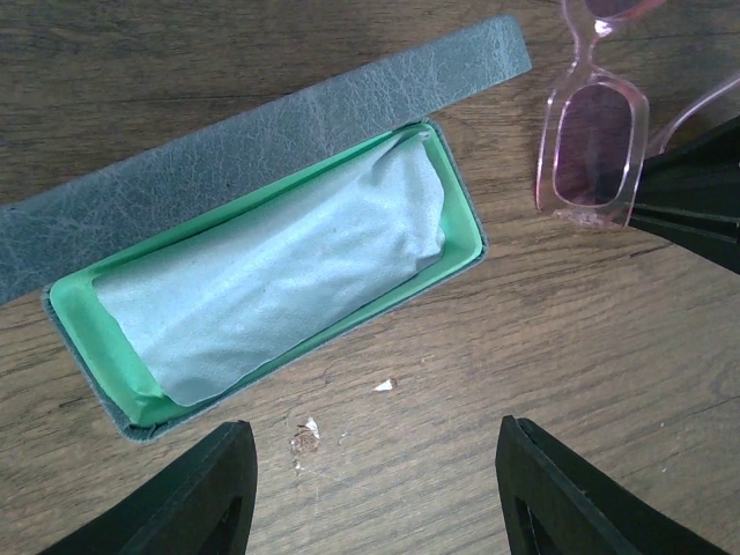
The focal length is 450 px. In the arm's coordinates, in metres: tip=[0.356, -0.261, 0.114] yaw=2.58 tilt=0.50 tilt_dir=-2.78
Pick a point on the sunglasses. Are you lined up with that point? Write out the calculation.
Sunglasses: at (592, 145)
Going straight down, the gripper lands at: (308, 361)
Offset right in the picture ≈ 0.151 m
Offset up in the picture ≈ 0.098 m
Picture right, in the arm's axes = (cos(yaw), sin(yaw)) = (cos(2.58), sin(2.58)) = (-0.846, 0.533)
Picture up, in the arm's axes = (-sin(yaw), cos(yaw)) = (-0.533, -0.846)
Move = offset right · picture right + offset up · picture up = 0.151 · (-0.846, 0.533) + 0.098 · (-0.533, -0.846) = (-0.180, -0.002) m
New position = tip + move = (0.356, -0.261) + (-0.180, -0.002) = (0.176, -0.263) m
Distance to move = √((-0.180)² + (-0.002)²) = 0.180 m
Lined up (within 0.02 m)? 0.180 ≥ 0.02, so no
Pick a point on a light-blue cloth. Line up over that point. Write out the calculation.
Light-blue cloth: at (278, 283)
Going straight down, the gripper lands at: (308, 361)
Offset right in the picture ≈ -0.010 m
Offset up in the picture ≈ 0.030 m
Picture right, in the arm's axes = (cos(yaw), sin(yaw)) = (cos(2.58), sin(2.58)) = (-0.846, 0.533)
Picture up, in the arm's axes = (-sin(yaw), cos(yaw)) = (-0.533, -0.846)
Move = offset right · picture right + offset up · picture up = -0.010 · (-0.846, 0.533) + 0.030 · (-0.533, -0.846) = (-0.008, -0.031) m
New position = tip + move = (0.356, -0.261) + (-0.008, -0.031) = (0.348, -0.292) m
Distance to move = √((-0.008)² + (-0.031)²) = 0.032 m
Lined up before the move (within 0.02 m)? 0.032 ≥ 0.02, so no
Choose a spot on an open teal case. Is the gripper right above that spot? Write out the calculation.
Open teal case: at (289, 139)
Going straight down, the gripper lands at: (308, 361)
Offset right in the picture ≈ -0.014 m
Offset up in the picture ≈ 0.068 m
Picture right, in the arm's axes = (cos(yaw), sin(yaw)) = (cos(2.58), sin(2.58)) = (-0.846, 0.533)
Picture up, in the arm's axes = (-sin(yaw), cos(yaw)) = (-0.533, -0.846)
Move = offset right · picture right + offset up · picture up = -0.014 · (-0.846, 0.533) + 0.068 · (-0.533, -0.846) = (-0.024, -0.065) m
New position = tip + move = (0.356, -0.261) + (-0.024, -0.065) = (0.332, -0.326) m
Distance to move = √((-0.024)² + (-0.065)²) = 0.069 m
Lined up (within 0.02 m)? 0.069 ≥ 0.02, so no
